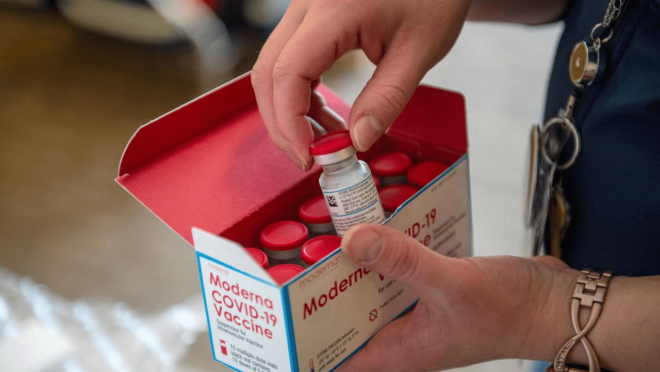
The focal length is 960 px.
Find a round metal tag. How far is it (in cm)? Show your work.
Pixel: (583, 63)
Endpoints: (582, 84), (584, 42)
Apparent size = sqrt((584 - 582)^2 + (84 - 42)^2) = 42 px
True size ≈ 1.9 cm
Distance from the camera = focal length * true size / apparent size = 960 * 1.9 / 42 = 43.4 cm
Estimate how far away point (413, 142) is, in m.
0.496
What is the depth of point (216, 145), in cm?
47.6
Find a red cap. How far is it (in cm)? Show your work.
Pixel: (284, 235)
Endpoints: (260, 239), (308, 232)
Apparent size = sqrt((308 - 260)^2 + (239 - 232)^2) = 49 px
True size ≈ 2.3 cm
Distance from the camera = focal length * true size / apparent size = 960 * 2.3 / 49 = 45.1 cm
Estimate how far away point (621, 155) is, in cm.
43.0
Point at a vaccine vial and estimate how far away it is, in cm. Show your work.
Pixel: (346, 183)
Endpoints: (327, 134), (361, 223)
Apparent size = sqrt((361 - 327)^2 + (223 - 134)^2) = 95 px
True size ≈ 4.1 cm
Distance from the camera = focal length * true size / apparent size = 960 * 4.1 / 95 = 41.4 cm
